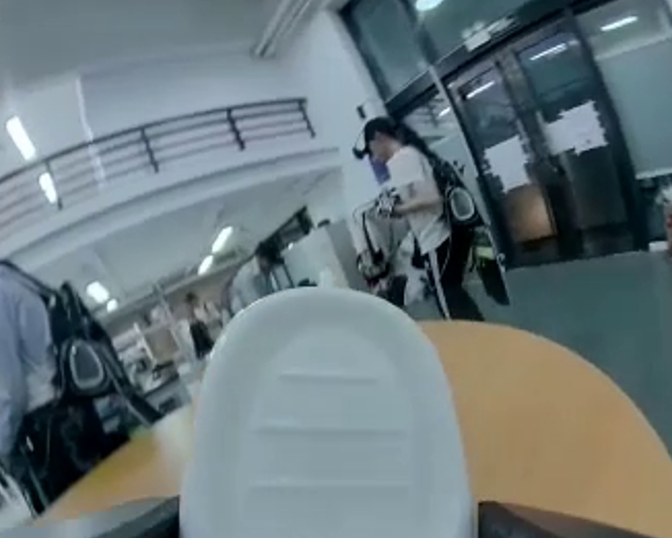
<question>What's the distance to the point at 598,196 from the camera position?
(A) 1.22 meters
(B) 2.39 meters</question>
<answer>(B)</answer>
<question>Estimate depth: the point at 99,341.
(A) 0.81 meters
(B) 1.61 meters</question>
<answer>(A)</answer>
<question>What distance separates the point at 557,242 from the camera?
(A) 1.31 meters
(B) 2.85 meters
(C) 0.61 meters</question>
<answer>(B)</answer>
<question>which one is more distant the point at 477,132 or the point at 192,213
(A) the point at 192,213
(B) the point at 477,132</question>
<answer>(A)</answer>
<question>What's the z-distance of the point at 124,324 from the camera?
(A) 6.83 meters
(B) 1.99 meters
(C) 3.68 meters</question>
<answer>(C)</answer>
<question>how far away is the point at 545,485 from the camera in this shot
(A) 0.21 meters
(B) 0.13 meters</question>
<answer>(B)</answer>
